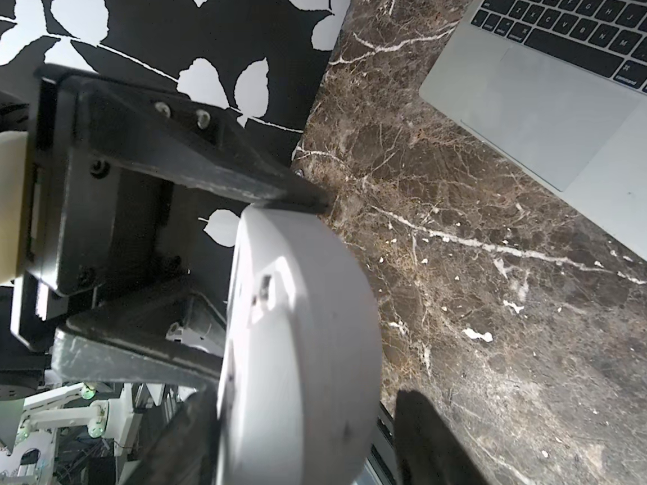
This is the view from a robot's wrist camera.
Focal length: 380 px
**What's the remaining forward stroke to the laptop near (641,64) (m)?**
0.247 m

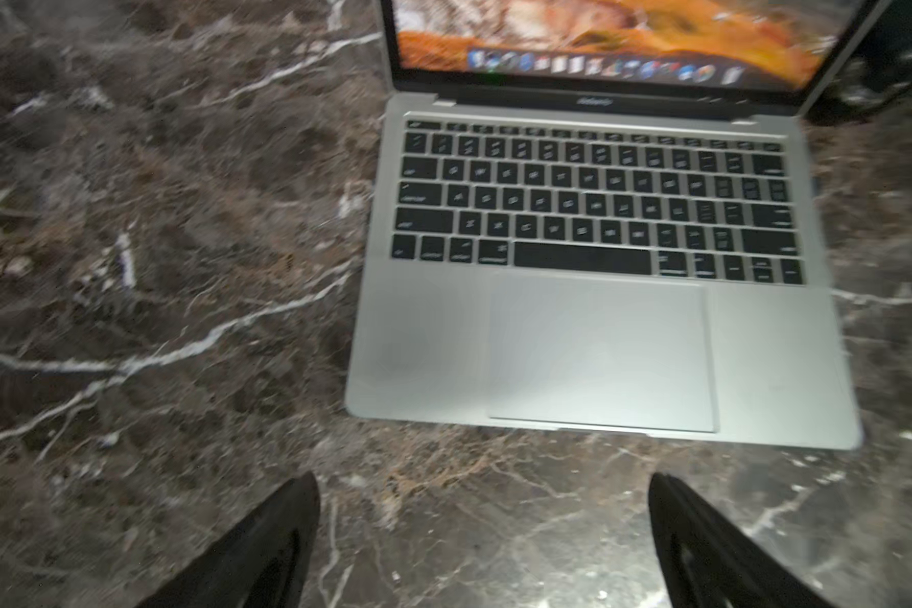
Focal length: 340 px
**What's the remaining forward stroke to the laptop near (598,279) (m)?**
0.143 m

